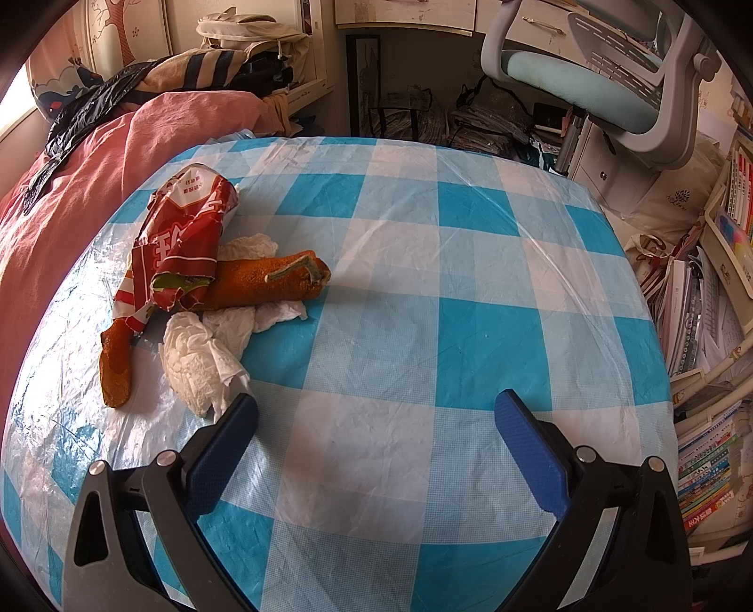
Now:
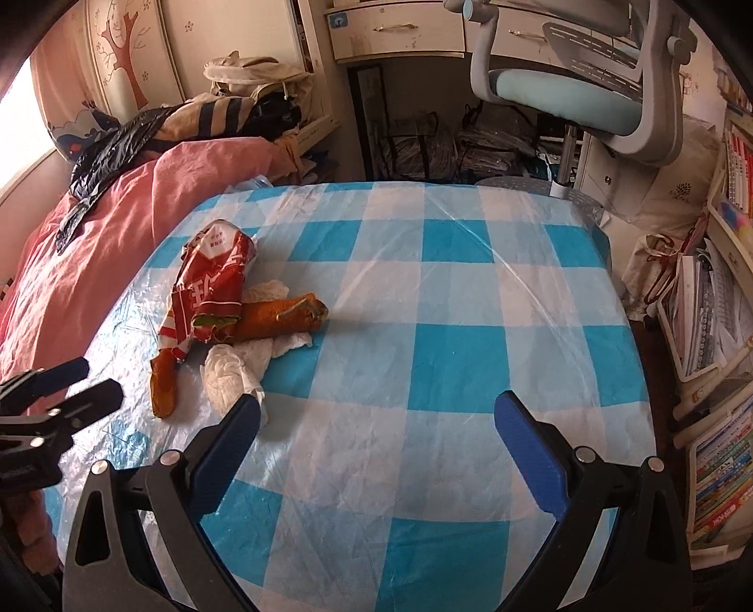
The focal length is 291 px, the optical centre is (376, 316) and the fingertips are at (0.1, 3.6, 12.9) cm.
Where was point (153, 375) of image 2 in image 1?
[103, 353]
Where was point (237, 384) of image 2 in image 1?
[206, 364]
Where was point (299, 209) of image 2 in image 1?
[290, 160]
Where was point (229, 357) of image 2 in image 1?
[193, 328]
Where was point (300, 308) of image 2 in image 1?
[295, 268]
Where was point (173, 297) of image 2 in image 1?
[133, 253]
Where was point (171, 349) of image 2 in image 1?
[125, 318]
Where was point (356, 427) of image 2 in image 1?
[370, 429]
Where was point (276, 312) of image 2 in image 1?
[264, 273]
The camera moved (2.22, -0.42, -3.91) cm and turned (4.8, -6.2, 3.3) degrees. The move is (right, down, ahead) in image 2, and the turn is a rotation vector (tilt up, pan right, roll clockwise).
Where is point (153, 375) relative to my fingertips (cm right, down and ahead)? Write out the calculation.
In image 1: (103, 353)
Lens distortion: too large to triangulate
Depth: about 15.3 cm
Right of the camera: about -15.3 cm
Down from the camera: about 4.1 cm
Offset = (right, down, depth) - fingertips = (-15.3, 4.1, 15.3) - (0.1, 3.6, 12.9) = (-15.4, 0.5, 2.4) cm
If I closed now, would that point be between the fingertips? no
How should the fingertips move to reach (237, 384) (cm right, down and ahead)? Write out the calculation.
In image 1: (206, 364)
Lens distortion: too large to triangulate
Depth: about 14.4 cm
Right of the camera: about -7.6 cm
Down from the camera: about 3.7 cm
Offset = (right, down, depth) - fingertips = (-7.6, 3.7, 14.4) - (0.1, 3.6, 12.9) = (-7.7, 0.1, 1.5) cm
If I closed now, would that point be between the fingertips? no
